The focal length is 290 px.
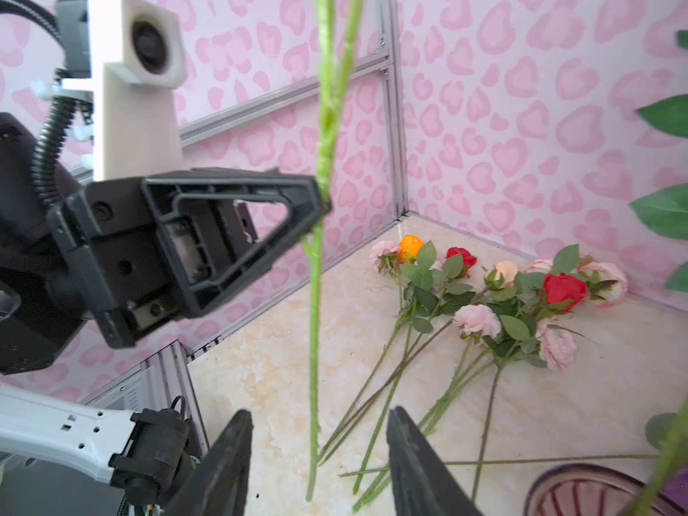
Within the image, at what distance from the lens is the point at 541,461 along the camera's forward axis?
0.387m

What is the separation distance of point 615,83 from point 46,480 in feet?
3.600

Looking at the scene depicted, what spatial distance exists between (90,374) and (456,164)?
0.940m

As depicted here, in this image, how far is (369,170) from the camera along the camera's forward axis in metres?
0.834

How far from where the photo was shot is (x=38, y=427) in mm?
288

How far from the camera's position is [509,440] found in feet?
1.345

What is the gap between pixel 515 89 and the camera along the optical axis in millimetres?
569

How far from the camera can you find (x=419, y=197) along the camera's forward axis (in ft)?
2.898

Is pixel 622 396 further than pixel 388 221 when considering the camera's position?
No

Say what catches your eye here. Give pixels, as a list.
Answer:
- pinkish ribbed glass vase [577, 491]

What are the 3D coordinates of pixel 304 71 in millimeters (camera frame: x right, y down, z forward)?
(-89, -379, 622)

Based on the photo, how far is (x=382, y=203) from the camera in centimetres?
91.2

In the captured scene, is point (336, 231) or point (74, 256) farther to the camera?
point (336, 231)

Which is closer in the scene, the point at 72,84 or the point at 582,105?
the point at 72,84

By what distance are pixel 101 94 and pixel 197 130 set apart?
45.1 centimetres

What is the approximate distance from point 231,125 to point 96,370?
56.4 cm

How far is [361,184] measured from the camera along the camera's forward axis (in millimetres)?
835

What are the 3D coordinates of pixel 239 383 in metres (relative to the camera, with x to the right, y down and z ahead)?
(-0.206, 0.229, 0.541)
